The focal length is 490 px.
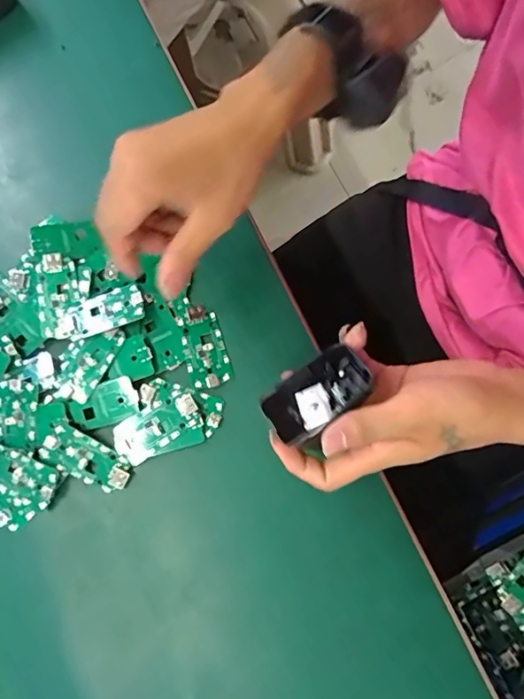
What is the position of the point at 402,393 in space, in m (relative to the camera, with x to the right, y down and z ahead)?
(0.082, 0.026, 0.285)

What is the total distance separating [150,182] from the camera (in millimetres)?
278

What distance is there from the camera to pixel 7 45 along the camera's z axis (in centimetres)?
47.6

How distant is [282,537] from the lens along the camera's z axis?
0.38m

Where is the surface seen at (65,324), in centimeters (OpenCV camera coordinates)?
(-14.9, -1.9, 38.1)

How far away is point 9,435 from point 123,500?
9.9cm

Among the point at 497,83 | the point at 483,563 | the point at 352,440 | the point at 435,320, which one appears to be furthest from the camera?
the point at 435,320

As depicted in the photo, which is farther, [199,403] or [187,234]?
[199,403]

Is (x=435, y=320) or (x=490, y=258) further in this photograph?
(x=435, y=320)

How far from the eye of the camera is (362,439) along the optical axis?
29.0cm

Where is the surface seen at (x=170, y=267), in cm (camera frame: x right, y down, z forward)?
(-5.7, -5.1, 30.8)

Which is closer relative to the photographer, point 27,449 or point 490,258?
point 27,449

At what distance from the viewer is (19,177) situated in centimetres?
43.7

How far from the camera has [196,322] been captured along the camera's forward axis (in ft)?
1.26

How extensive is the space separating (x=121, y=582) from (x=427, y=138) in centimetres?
52.8

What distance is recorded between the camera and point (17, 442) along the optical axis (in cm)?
37.3

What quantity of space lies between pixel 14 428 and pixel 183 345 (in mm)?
137

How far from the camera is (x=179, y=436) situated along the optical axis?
0.36m

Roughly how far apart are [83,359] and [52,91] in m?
0.28

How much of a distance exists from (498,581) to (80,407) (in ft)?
1.23

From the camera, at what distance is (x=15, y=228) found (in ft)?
1.48

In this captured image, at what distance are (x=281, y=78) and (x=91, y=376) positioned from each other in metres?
0.24

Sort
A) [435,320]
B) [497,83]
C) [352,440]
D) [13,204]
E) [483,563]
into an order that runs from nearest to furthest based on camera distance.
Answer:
[352,440], [497,83], [483,563], [13,204], [435,320]
